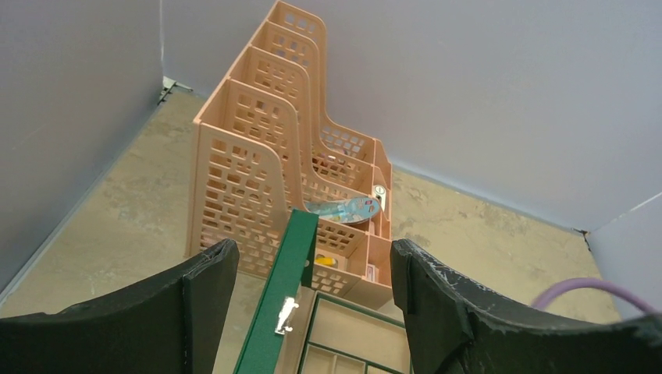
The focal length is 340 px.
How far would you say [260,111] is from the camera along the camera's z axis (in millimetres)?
390

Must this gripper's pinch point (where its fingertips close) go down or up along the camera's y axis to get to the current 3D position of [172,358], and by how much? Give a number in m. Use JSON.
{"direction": "down", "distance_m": 0.019}

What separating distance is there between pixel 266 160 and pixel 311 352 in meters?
0.27

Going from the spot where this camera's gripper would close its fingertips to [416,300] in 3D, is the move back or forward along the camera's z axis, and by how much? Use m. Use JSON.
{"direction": "back", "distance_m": 0.032}

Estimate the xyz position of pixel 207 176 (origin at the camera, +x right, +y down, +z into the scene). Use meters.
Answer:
(-0.138, -0.015, 0.359)

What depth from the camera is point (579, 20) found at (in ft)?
1.82

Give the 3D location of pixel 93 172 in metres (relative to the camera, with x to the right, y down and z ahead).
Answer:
(-0.392, -0.029, 0.536)

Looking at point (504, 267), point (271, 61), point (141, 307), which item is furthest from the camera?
point (504, 267)

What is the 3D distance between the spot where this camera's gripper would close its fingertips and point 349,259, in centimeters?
45.0

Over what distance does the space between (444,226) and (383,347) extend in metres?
0.35

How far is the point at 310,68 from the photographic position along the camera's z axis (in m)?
0.51

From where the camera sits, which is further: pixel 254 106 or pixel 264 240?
pixel 264 240

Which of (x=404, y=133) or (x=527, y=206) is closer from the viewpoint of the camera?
(x=404, y=133)

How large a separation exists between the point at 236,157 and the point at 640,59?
72.1 cm

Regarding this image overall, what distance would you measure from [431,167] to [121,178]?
648 mm

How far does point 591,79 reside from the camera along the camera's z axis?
0.62m

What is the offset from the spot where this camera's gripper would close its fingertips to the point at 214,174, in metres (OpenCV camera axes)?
(-0.125, -0.042, 0.217)

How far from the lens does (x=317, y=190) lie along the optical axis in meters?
0.59

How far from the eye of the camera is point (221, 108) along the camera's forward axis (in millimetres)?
375

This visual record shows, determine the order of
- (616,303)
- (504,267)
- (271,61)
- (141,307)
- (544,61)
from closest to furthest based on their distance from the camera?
(141,307) → (271,61) → (544,61) → (504,267) → (616,303)

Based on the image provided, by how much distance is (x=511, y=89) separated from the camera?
2.144ft

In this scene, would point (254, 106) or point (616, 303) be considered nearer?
point (254, 106)

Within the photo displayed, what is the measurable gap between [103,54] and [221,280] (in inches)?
20.56

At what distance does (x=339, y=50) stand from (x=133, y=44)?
354 mm

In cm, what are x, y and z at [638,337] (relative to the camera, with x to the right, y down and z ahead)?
(3.4, 1.6, 3.7)

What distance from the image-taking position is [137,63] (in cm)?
58.5

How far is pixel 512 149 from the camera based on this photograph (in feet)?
2.50
